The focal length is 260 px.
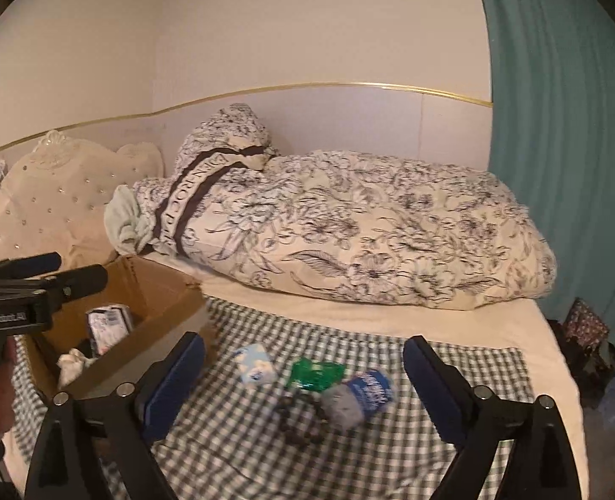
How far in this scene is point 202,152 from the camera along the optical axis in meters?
0.69

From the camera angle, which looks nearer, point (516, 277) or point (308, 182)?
point (516, 277)

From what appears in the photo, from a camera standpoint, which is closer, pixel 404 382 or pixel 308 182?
pixel 404 382

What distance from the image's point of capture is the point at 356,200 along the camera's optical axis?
666 mm

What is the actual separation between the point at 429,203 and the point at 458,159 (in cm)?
55.9

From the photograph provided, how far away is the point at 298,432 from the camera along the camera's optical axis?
28.2cm

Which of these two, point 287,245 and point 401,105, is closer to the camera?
point 287,245

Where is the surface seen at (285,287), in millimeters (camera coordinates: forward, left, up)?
(553, 46, -79)

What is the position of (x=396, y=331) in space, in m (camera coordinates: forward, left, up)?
(0.456, -0.168, -0.152)

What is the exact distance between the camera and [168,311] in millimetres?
288

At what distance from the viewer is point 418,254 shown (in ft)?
1.66

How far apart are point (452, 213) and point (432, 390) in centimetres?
58.5

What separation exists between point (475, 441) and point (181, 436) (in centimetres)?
35.1

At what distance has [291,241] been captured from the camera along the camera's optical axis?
21.37 inches

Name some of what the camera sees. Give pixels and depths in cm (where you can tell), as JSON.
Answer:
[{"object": "dark bead bracelet", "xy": [299, 419]}, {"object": "blue tissue pack", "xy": [255, 364], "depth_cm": 36.3}, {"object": "green packet", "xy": [314, 372], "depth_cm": 35.6}, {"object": "small bottle", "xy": [360, 396], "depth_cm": 27.9}, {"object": "open cardboard box", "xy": [157, 313]}]

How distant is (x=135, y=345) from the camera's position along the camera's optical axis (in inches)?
9.42

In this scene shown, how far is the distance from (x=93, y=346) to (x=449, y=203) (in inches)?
32.27

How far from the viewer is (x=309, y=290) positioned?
0.54 m
